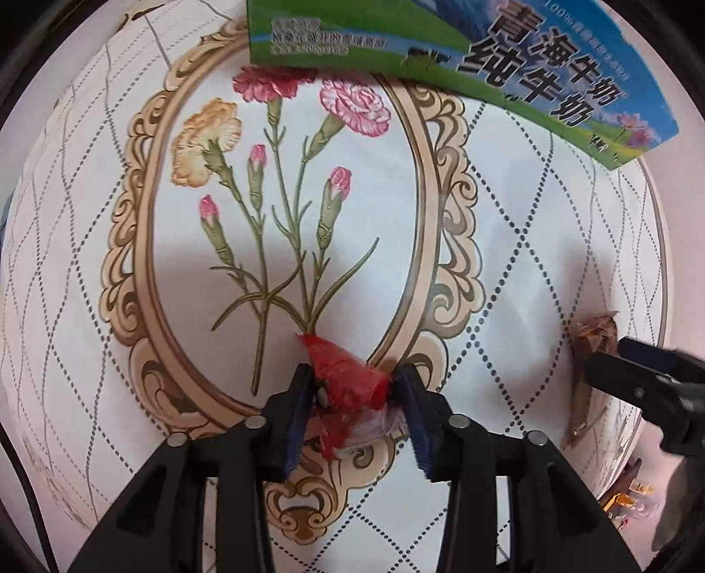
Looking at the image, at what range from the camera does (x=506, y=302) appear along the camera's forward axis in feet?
0.372

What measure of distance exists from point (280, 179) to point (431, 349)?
0.097 m

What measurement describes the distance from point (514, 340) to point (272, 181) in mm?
131

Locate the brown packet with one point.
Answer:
[596, 338]

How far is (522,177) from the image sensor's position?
0.112 meters

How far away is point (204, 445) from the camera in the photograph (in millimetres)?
65

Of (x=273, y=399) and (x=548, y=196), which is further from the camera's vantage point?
(x=548, y=196)

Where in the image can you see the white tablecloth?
(66, 309)

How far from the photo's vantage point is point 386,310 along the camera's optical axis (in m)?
0.110

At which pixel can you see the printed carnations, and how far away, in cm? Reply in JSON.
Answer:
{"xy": [282, 132], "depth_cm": 10.0}

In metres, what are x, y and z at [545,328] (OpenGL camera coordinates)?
(0.099, -0.015, -0.114)

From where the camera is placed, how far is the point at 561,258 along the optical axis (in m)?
0.112

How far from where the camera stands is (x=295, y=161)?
0.102 metres

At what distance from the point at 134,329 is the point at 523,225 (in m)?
0.193

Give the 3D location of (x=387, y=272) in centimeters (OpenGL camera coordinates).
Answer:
(1.4, 1.1, -10.9)

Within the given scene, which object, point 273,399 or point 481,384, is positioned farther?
point 481,384

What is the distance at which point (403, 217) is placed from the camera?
0.111 metres

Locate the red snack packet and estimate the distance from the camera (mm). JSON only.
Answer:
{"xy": [348, 381], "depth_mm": 97}

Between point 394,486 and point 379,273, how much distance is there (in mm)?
105

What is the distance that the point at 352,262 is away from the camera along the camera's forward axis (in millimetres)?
107
